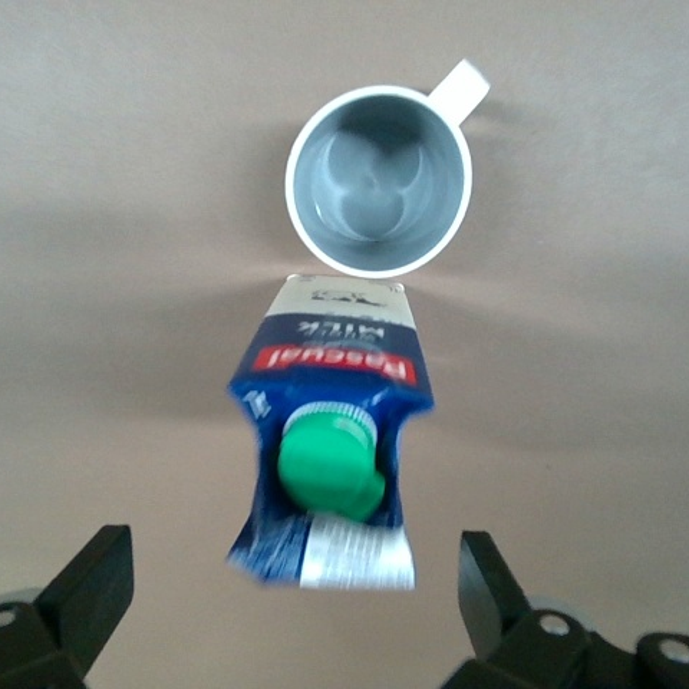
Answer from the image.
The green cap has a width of 3.1cm.
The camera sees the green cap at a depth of 18.1cm.
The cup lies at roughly 32.9cm from the camera.
